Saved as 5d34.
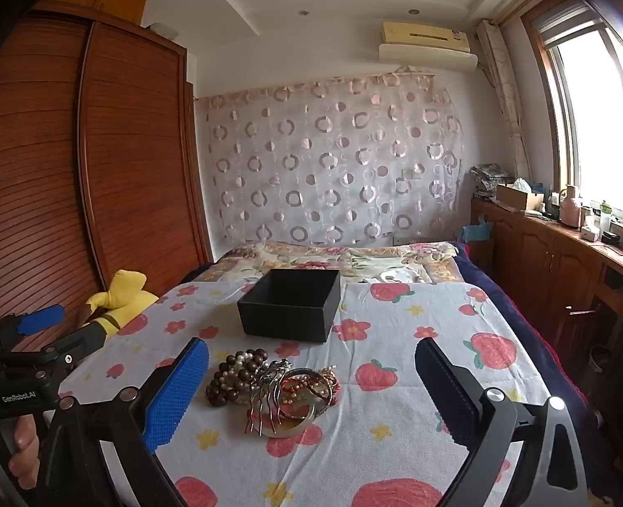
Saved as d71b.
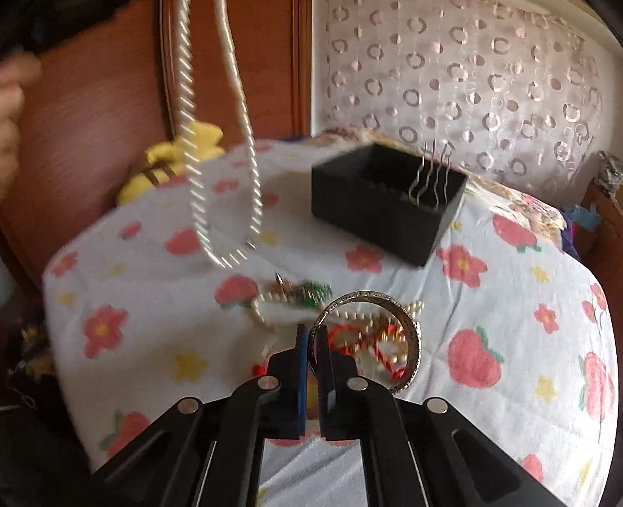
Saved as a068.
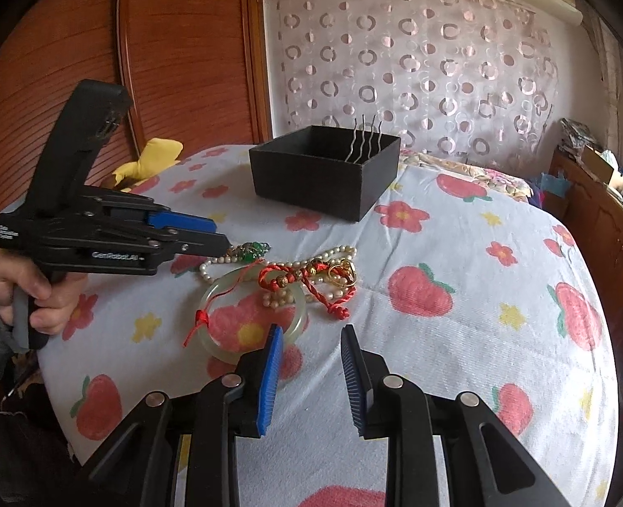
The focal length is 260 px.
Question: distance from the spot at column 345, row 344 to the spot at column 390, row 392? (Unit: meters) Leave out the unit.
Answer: 0.04

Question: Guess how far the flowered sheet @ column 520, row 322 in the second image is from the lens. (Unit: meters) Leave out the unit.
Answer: 0.16

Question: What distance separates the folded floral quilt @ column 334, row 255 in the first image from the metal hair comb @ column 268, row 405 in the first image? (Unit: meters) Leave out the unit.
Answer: 1.25

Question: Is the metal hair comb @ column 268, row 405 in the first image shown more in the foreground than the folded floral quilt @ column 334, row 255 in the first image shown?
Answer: yes

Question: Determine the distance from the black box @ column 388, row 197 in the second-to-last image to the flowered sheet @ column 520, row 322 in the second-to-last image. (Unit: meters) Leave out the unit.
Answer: 0.16

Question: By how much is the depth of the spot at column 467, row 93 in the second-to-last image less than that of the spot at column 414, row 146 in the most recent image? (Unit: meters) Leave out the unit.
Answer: 0.49

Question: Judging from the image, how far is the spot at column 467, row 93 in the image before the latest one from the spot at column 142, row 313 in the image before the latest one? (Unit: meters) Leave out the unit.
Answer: 2.10

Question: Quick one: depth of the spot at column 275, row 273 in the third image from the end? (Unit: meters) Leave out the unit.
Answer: 0.45

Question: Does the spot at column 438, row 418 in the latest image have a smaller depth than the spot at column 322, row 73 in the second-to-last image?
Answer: yes

